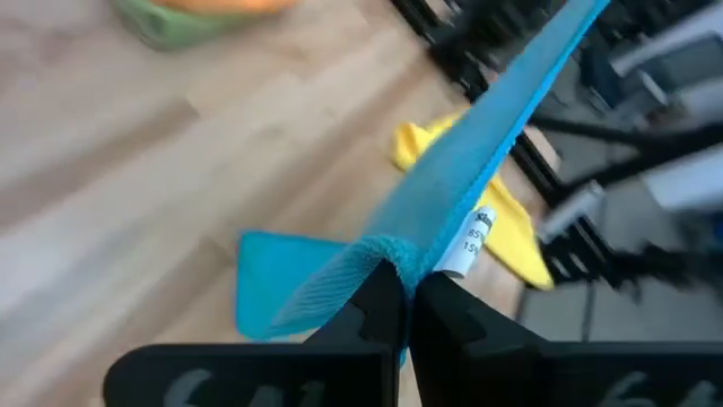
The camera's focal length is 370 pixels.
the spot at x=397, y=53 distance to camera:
64 cm.
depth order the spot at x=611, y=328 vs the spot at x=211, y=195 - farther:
The spot at x=611, y=328.
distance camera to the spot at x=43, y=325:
26 cm.
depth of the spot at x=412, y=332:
9 cm.
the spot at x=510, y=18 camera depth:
59 cm.
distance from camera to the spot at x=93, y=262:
29 cm.
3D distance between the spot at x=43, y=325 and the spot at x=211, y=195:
16 cm.
